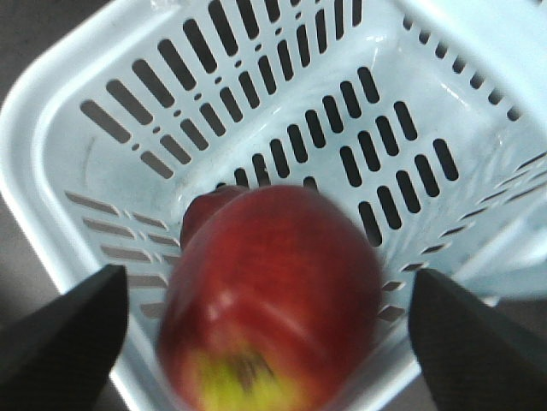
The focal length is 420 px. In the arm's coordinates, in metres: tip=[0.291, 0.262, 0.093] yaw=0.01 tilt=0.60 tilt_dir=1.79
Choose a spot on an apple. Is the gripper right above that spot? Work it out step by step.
Apple: pixel (267, 330)
Spot straight below the gripper: (274, 295)
Error right in the picture ≈ -0.002 m
Error up in the picture ≈ -0.009 m
Picture right, in the arm's axes = (cos(yaw), sin(yaw)) = (cos(0.01), sin(0.01)) = (1.000, 0.010)
Picture up, in the arm's axes = (-sin(yaw), cos(yaw)) = (-0.010, 1.000)
Move = error right * picture right + error up * picture up = -0.002 * (1.000, 0.010) + (-0.009) * (-0.010, 1.000) = (-0.002, -0.009) m
New position = tip + move = (0.291, 0.262) + (-0.002, -0.009) = (0.289, 0.253) m
Length of the move = sqrt((-0.002)^2 + (-0.009)^2) = 0.009 m
Lined up (within 0.02 m)? 0.009 < 0.02, so yes
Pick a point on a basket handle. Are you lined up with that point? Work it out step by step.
Basket handle: pixel (498, 34)
Spot straight below the gripper: (274, 295)
Error right in the picture ≈ 0.069 m
Error up in the picture ≈ 0.080 m
Picture right, in the arm's axes = (cos(yaw), sin(yaw)) = (cos(0.01), sin(0.01)) = (1.000, 0.010)
Picture up, in the arm's axes = (-sin(yaw), cos(yaw)) = (-0.010, 1.000)
Move = error right * picture right + error up * picture up = 0.069 * (1.000, 0.010) + 0.080 * (-0.010, 1.000) = (0.068, 0.081) m
New position = tip + move = (0.291, 0.262) + (0.068, 0.081) = (0.359, 0.343) m
Length of the move = sqrt(0.068^2 + 0.081^2) = 0.106 m
Lined up (within 0.02 m)? 0.106 >= 0.02, so no
